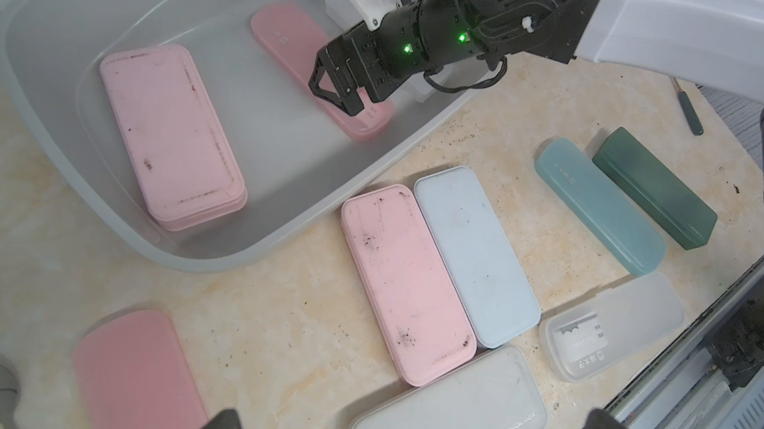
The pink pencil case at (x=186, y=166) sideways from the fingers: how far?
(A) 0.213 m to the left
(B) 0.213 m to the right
A
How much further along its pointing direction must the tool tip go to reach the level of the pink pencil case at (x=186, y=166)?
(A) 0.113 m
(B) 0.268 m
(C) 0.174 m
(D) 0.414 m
B
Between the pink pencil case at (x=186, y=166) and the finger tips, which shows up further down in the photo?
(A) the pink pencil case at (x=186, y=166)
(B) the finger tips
B
